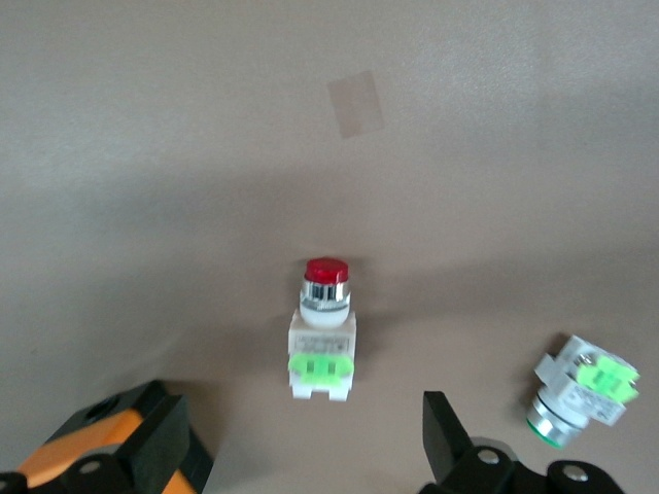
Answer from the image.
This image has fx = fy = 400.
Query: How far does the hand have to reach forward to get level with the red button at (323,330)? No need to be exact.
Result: Roughly 5 centimeters.
